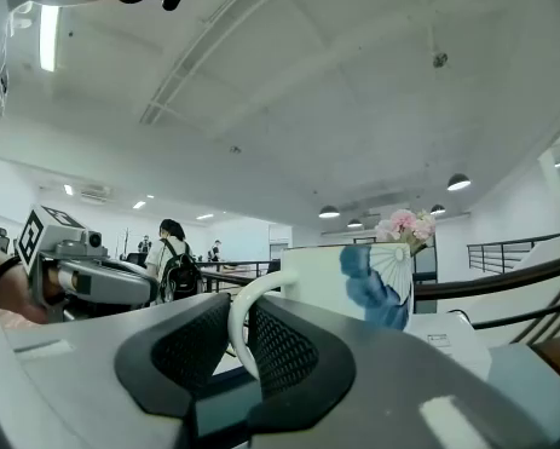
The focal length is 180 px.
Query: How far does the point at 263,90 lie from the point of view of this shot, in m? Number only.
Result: 2.356
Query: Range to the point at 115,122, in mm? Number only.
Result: 1951
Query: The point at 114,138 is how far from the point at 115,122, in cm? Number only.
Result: 28.4
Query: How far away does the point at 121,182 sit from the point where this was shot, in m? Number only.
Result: 2.180
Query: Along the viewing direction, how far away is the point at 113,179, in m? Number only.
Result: 2.069
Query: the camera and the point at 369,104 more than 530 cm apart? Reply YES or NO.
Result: NO
